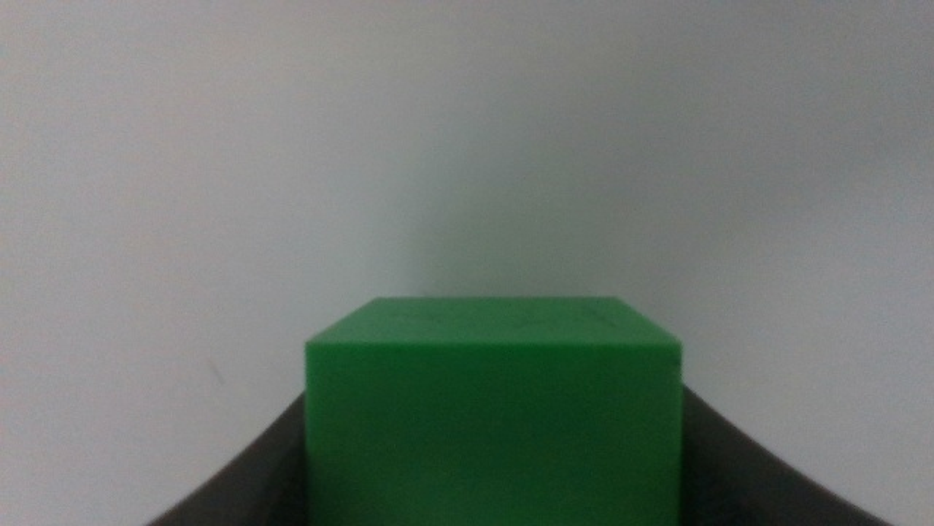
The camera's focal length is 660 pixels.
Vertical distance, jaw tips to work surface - 4.7 cm
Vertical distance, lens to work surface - 16.0 cm
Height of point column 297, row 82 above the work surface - 0.0 cm
